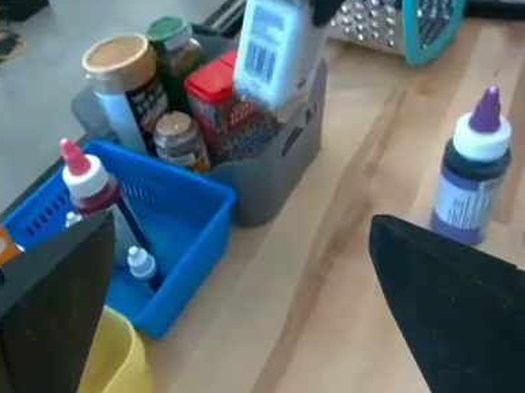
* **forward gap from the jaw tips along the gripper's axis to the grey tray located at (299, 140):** 22.2 centimetres.
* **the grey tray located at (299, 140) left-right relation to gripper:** Right.
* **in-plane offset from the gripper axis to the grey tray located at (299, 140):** Right 6.2 centimetres, down 4.9 centimetres.
